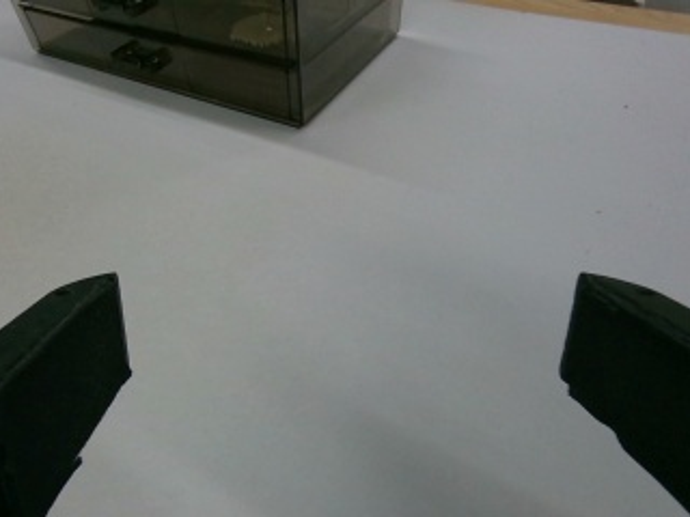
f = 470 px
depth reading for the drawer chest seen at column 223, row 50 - 9.6 inches
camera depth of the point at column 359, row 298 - 7.1 inches
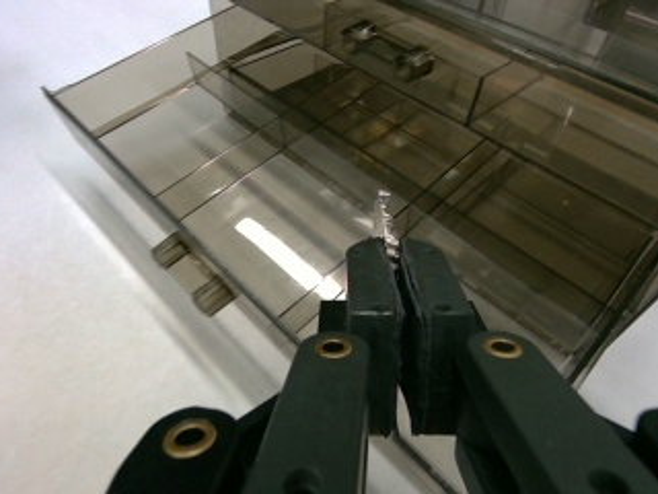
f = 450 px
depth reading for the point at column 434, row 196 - 7.4 inches
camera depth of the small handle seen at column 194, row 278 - 5.9 inches
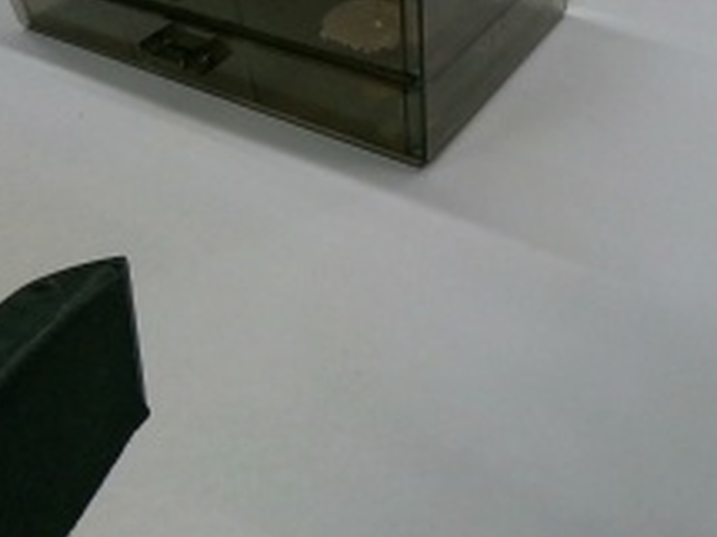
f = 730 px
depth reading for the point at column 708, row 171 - 9.8 inches
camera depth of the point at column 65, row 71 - 13.2 inches
